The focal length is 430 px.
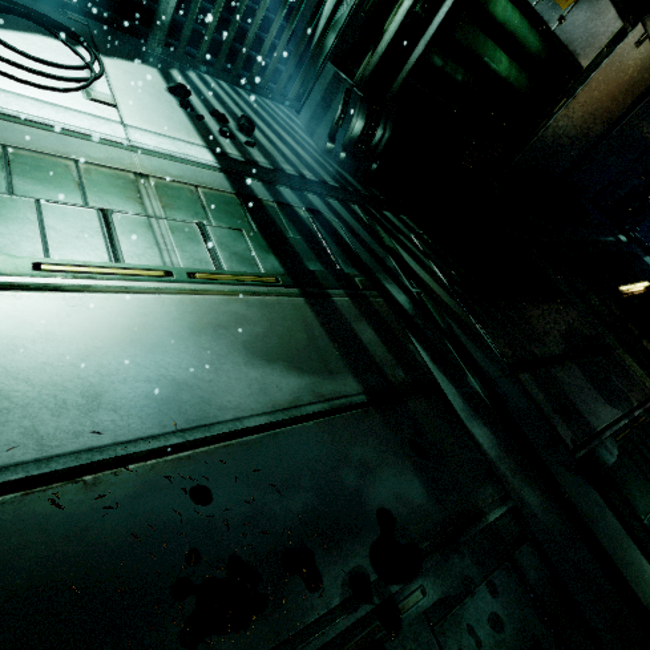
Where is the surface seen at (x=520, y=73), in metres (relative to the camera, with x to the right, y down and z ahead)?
(2.38, -3.06, 4.88)

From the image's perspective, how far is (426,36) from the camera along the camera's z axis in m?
3.55

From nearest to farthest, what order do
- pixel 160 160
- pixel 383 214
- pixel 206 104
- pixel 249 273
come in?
pixel 249 273
pixel 160 160
pixel 206 104
pixel 383 214

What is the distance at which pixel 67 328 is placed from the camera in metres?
1.55

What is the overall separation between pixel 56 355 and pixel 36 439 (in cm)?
29

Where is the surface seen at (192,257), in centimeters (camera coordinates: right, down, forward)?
(-63, -33, 211)

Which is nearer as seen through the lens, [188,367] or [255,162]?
[188,367]

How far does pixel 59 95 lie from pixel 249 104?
1645 millimetres

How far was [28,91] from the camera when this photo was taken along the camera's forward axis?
227cm

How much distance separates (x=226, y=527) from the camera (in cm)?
140

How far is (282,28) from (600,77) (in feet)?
14.3

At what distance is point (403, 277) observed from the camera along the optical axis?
10.3ft

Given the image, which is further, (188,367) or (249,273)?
(249,273)

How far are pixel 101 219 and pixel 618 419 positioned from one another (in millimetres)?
4090

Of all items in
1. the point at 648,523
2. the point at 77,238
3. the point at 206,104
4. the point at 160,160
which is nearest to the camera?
the point at 77,238

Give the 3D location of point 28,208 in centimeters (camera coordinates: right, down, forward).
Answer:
(-118, -47, 181)

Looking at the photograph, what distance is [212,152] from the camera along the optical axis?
9.29 feet

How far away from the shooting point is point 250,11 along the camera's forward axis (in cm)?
385

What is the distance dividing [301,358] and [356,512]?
2.35 feet

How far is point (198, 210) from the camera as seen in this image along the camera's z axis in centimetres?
236

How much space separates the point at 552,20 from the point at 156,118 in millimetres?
4327

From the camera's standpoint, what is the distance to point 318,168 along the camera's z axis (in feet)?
11.7

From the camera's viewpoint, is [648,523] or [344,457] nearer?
[344,457]
